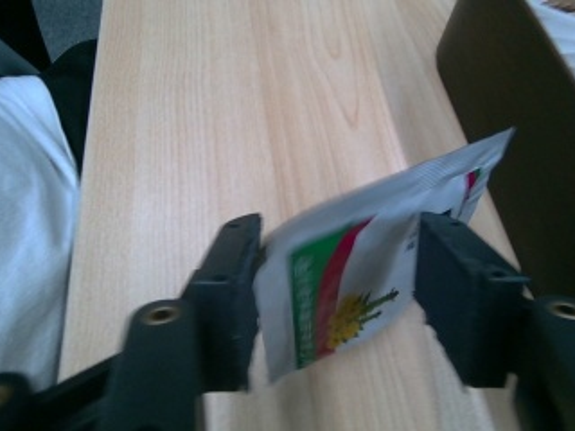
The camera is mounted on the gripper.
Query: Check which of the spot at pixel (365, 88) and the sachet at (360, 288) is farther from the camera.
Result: spot at pixel (365, 88)
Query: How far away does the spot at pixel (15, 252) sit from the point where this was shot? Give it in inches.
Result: 6.4
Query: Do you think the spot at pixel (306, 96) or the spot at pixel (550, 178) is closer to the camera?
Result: spot at pixel (550, 178)
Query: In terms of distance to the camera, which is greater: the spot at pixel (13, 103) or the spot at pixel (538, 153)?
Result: spot at pixel (13, 103)
